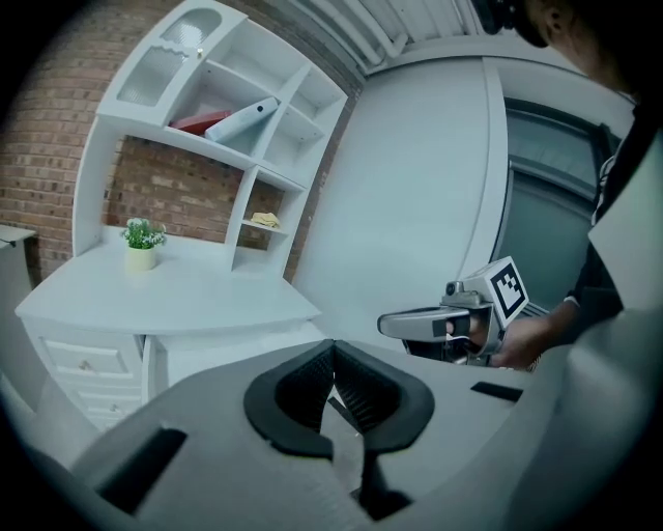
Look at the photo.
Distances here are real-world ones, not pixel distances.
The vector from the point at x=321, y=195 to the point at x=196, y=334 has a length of 118.3cm.
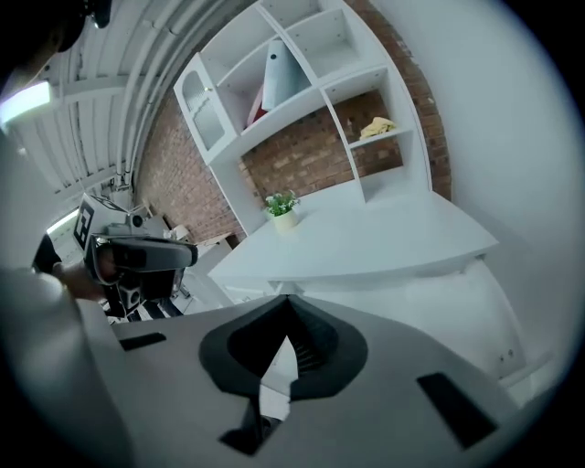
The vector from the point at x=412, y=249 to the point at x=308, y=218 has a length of 49.5cm.
